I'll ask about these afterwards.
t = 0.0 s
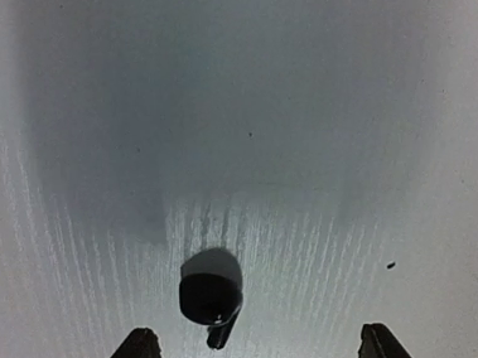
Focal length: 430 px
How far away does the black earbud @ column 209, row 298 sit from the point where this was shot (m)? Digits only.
0.121

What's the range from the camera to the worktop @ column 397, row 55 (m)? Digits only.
0.102

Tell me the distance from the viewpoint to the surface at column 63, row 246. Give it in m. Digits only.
0.122

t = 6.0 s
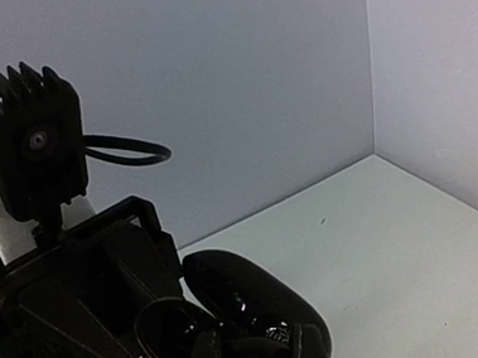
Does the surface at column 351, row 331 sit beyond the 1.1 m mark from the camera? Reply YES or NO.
NO

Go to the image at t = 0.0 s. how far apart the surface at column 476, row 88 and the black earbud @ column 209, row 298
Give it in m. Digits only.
0.096

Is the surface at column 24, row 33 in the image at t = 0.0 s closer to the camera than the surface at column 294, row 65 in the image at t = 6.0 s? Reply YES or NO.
YES

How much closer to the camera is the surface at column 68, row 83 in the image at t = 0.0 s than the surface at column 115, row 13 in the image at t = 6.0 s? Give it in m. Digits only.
0.394

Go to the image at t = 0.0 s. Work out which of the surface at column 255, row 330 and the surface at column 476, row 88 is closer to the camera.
surface at column 476, row 88

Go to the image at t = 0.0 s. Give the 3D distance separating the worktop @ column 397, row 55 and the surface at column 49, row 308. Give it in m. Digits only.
0.131

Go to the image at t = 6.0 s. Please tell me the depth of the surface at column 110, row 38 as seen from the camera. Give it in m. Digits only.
0.506

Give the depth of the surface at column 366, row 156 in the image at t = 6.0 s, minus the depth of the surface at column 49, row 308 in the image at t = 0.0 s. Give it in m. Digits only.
0.697

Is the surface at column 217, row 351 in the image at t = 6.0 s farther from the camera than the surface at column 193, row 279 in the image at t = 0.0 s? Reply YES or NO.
NO

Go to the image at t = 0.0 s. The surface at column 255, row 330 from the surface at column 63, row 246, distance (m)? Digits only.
0.067

